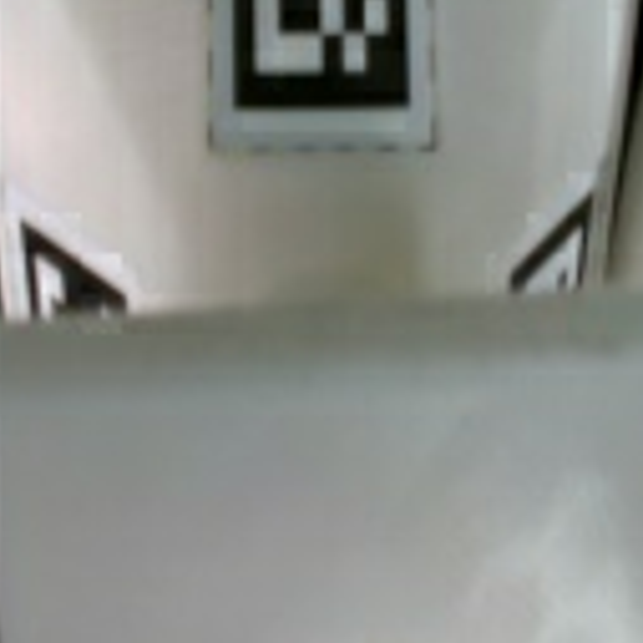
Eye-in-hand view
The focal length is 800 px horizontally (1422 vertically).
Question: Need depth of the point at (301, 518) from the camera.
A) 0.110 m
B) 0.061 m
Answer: B)

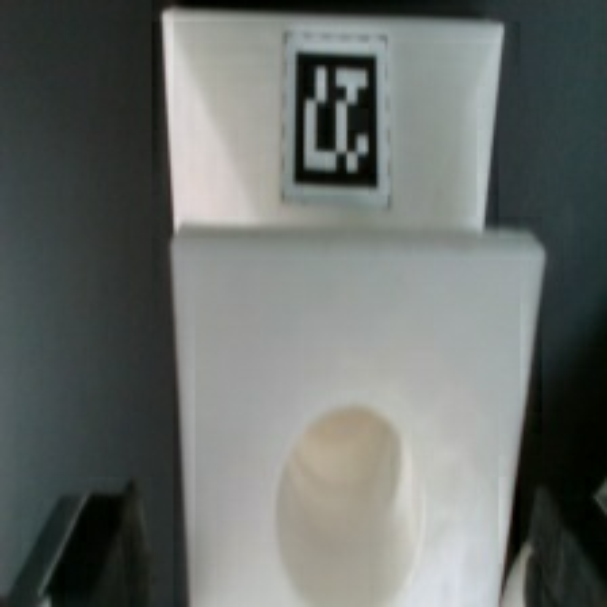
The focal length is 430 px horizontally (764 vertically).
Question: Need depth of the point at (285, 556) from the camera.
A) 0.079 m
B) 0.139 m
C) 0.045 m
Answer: A)

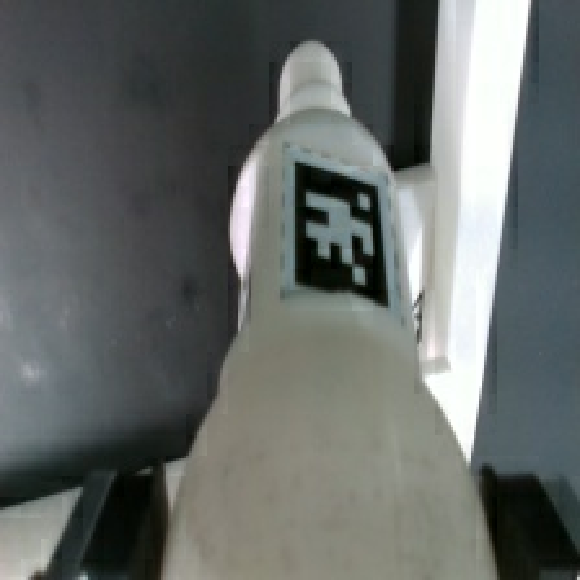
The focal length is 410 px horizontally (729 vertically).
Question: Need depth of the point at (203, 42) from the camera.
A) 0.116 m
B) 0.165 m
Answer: B)

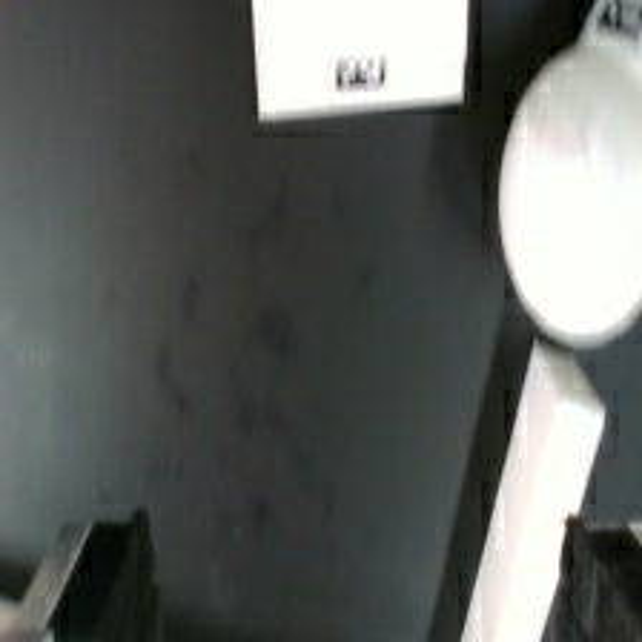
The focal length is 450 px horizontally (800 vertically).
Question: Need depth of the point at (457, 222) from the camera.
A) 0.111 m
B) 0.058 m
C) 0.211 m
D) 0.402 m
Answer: C)

